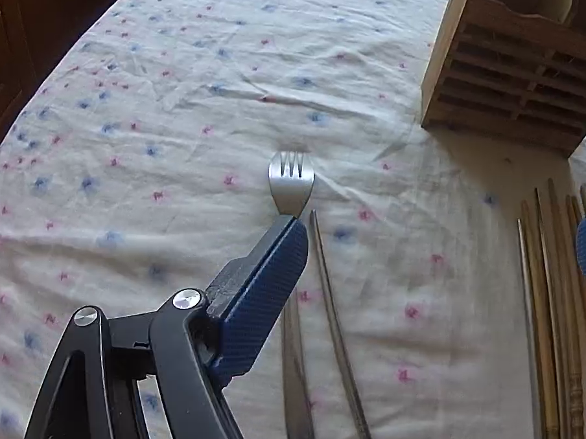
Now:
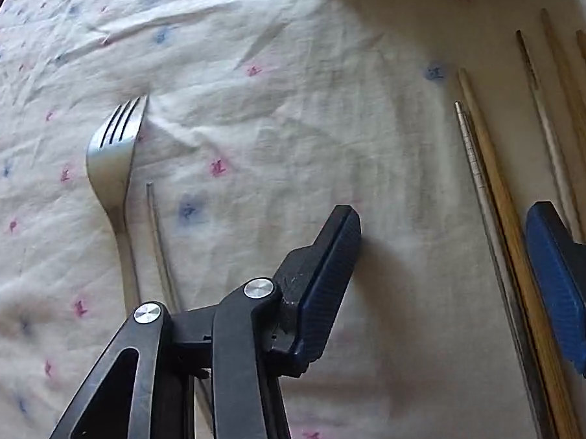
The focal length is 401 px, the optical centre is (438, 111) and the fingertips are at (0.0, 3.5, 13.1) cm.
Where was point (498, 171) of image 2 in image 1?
[534, 256]
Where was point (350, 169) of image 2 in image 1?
[442, 238]
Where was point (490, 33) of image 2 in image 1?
[519, 185]
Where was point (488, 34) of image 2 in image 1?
[518, 185]
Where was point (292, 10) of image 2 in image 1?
[409, 136]
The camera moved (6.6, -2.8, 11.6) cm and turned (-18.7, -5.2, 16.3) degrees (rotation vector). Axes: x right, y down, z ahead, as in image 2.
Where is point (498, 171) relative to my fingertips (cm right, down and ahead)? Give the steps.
Same point in image 1: (534, 256)
Lens distortion: too large to triangulate
Estimated depth ≈ 13.7 cm
Right of the camera = (x - centre x) × depth / focal length = (498 - 438) × 13.7 / 401 = 2.0 cm
Down from the camera = (y - centre y) × depth / focal length = (171 - 111) × 13.7 / 401 = 2.0 cm
Offset = (right, down, depth) - fingertips = (2.0, 2.0, 13.7) - (0.0, 3.5, 13.1) = (2.0, -1.5, 0.6) cm
Between the fingers? maybe
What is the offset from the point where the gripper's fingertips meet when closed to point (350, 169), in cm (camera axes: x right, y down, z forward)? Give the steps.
Same point in image 1: (442, 238)
Lens distortion: small
Without the rotation = (442, 238) rotated by (18.7, 5.2, -16.3) degrees = (493, 94)
Shift in x = 493 - 350 = 143 px
Pixels from centre = 493 - 438 = 55 px
Depth = (focal length × move right - pixels from centre × move ahead) / shift = (401 × 6.6 - 55 × 11.6) / 143 = (2646.6 - 638) / 143 = 2008.6 / 143 = 14.0 cm
Right of the camera = (x - centre x) × depth / focal length = (350 - 438) × 14.0 / 401 = -3.1 cm
Down from the camera = (y - centre y) × depth / focal length = (169 - 111) × 14.0 / 401 = 2.0 cm
Offset = (right, down, depth) - fingertips = (-3.1, 2.0, 14.0) - (0.0, 3.5, 13.1) = (-3.1, -1.5, 0.9) cm
Between the fingers? maybe
